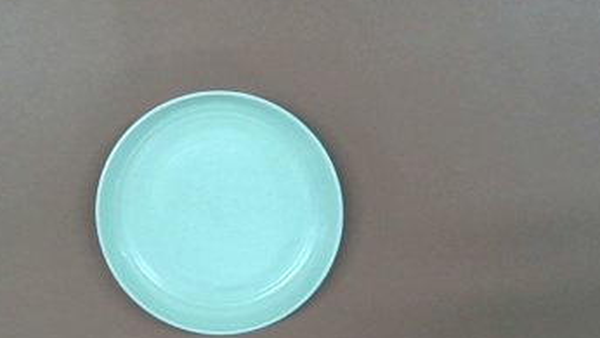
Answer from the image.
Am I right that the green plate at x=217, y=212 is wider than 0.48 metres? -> No
